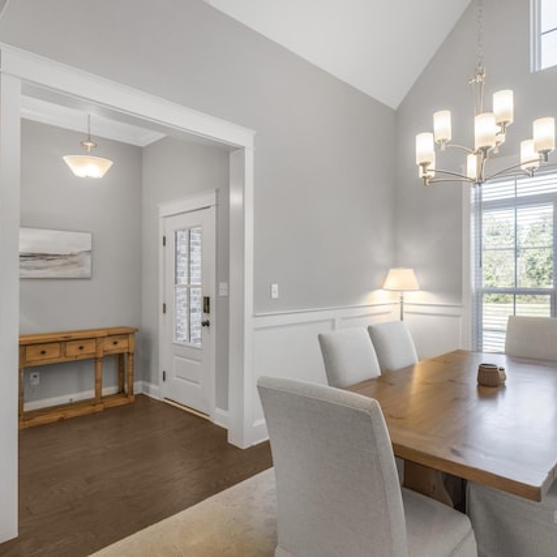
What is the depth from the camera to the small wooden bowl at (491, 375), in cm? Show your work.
Opposite edges: (477, 375), (506, 375)
Real size across the line of sight ≈ 15.5 cm
Size in pixels = 506 - 477 = 29 px
Focal length ≈ 430 px
Distance from the camera = focal length × real size / size in pixels = 430 × 15.5 / 29 = 229.8 cm
